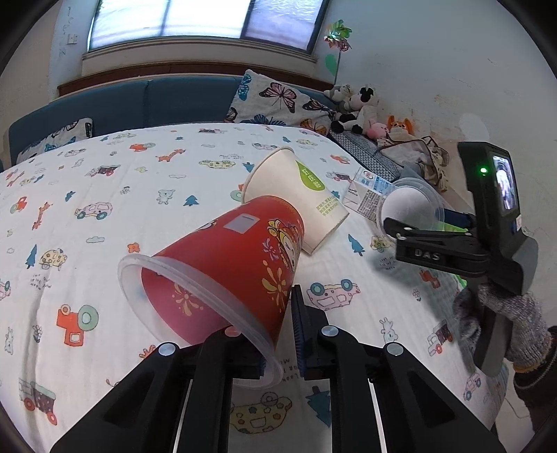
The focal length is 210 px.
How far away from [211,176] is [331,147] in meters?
0.30

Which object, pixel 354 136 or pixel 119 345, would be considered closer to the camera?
pixel 119 345

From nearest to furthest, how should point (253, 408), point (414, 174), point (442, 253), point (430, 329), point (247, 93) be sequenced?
point (253, 408)
point (442, 253)
point (430, 329)
point (414, 174)
point (247, 93)

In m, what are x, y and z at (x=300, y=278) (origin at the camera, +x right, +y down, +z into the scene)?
(0.019, 0.044, 0.180)

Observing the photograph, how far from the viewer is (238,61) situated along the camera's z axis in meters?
1.37

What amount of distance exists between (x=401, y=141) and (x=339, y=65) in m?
0.91

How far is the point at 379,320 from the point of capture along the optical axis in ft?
0.54

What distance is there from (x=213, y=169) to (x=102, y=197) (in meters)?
0.15

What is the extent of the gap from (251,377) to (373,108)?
4.675 feet

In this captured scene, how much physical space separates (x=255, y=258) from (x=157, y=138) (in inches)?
13.75

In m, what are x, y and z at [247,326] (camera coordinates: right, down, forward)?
(-0.010, 0.033, 0.066)

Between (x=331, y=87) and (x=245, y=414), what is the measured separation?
6.160 feet

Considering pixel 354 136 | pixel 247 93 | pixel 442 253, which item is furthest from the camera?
pixel 354 136

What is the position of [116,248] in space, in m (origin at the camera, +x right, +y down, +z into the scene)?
(-0.145, 0.018, 0.151)

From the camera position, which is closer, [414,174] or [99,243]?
[99,243]

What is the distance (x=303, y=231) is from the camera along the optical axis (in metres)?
0.16

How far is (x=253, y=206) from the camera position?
12.9 centimetres

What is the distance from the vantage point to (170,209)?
0.20 m

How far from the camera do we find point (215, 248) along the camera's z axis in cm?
8.1

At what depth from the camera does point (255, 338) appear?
0.215ft

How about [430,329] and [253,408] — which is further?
[430,329]

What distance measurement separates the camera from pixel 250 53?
1357 millimetres

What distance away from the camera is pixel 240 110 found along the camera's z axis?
3.168ft
